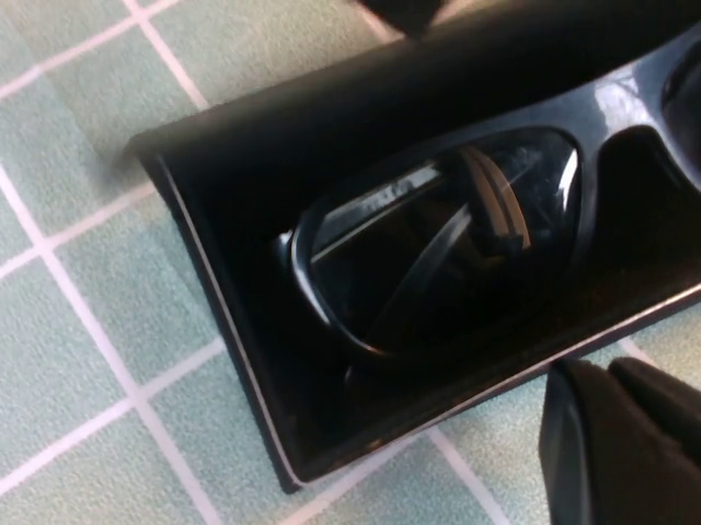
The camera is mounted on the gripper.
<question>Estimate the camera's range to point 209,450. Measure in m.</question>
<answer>About 0.140 m.</answer>
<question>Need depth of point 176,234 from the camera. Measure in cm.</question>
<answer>Roughly 15.2 cm from the viewpoint.</answer>
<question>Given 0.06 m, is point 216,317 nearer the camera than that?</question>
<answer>No</answer>
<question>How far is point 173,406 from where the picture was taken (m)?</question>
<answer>Roughly 0.142 m from the viewpoint.</answer>
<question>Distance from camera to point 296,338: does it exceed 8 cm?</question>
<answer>Yes</answer>
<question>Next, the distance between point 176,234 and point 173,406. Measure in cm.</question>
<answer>It's about 3.9 cm.</answer>
